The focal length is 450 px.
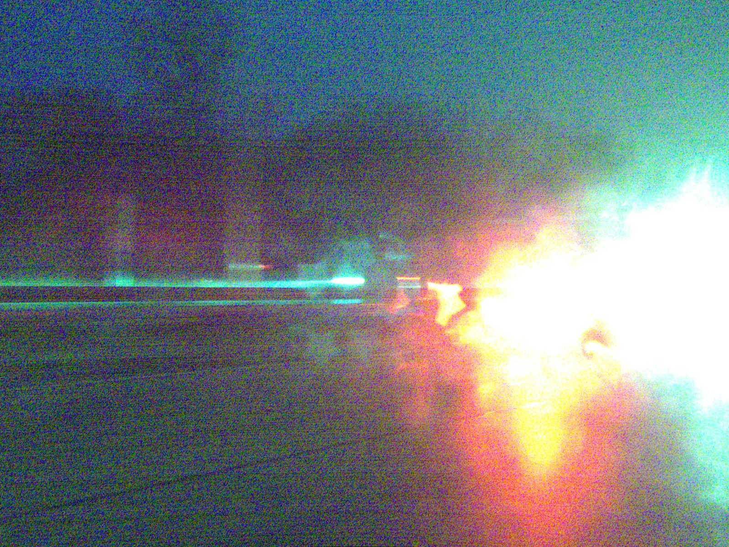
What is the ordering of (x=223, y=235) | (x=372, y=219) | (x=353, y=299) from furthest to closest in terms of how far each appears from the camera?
(x=372, y=219)
(x=223, y=235)
(x=353, y=299)

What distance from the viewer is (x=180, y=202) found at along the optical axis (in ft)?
98.2

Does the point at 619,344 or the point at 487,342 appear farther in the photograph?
the point at 619,344

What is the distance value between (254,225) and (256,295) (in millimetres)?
21960

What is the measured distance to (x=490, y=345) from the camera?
7356mm

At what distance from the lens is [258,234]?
114ft

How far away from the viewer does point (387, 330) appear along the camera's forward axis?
10230 millimetres

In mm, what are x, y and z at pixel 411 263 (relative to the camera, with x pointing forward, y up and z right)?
(33220, 742, 3437)

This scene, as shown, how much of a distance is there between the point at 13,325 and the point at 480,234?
127 ft

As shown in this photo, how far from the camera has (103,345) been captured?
24.1ft

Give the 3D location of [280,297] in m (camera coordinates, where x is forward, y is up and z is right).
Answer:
(11.00, -0.57, -2.06)

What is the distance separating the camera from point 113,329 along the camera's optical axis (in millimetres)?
7727

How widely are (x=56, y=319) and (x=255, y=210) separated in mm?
27931

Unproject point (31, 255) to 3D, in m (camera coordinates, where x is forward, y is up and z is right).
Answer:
(22.51, 0.84, -16.80)

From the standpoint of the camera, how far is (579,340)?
802 centimetres

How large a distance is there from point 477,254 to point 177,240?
36776 mm

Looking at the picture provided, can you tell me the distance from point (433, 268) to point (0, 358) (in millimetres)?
29417

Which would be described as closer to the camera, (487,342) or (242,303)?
(487,342)

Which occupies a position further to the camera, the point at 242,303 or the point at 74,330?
the point at 242,303

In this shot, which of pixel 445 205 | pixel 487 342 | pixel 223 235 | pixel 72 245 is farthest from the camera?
pixel 445 205

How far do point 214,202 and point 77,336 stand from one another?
77.3ft

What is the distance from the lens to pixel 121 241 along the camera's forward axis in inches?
939

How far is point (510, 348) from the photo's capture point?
756 cm
